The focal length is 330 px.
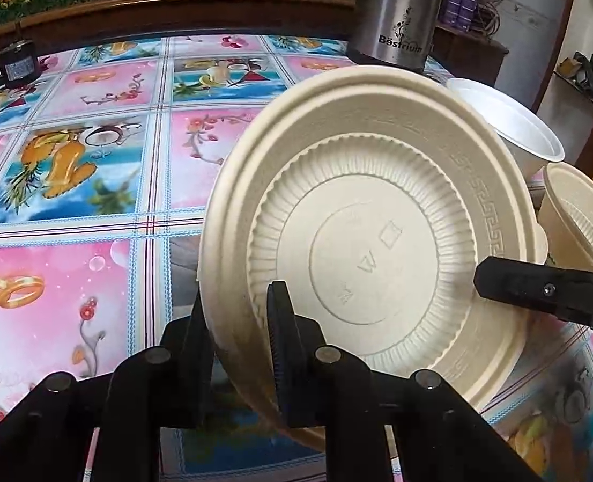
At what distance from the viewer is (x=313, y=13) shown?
1030 millimetres

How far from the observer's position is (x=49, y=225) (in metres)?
0.17

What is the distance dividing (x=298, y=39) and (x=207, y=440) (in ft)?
1.80

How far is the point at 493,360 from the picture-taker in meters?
0.12

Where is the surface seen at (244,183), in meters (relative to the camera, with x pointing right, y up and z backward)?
(-0.018, 0.020, -0.112)

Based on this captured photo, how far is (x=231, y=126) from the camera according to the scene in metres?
0.27

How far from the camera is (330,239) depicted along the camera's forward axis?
15.1cm

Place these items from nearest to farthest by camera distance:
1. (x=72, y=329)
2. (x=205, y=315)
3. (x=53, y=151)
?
(x=205, y=315), (x=72, y=329), (x=53, y=151)

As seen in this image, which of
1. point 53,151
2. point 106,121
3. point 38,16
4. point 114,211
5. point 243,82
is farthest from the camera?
point 38,16

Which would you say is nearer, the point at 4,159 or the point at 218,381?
the point at 218,381

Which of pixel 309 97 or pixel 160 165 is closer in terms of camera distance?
pixel 309 97

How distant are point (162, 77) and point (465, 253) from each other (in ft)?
1.16

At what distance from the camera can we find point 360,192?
15.5 cm

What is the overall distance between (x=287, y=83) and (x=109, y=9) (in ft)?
3.07

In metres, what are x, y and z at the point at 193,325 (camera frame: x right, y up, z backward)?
(-0.030, -0.026, -0.093)

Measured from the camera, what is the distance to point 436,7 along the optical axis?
358 millimetres

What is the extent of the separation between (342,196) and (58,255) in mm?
163

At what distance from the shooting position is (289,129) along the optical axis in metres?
0.12

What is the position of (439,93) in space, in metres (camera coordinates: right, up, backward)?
(0.064, 0.060, -0.123)

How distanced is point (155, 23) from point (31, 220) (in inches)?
41.56

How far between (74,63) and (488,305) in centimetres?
52.9

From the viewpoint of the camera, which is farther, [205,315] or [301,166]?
[301,166]

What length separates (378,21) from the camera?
37.7 cm
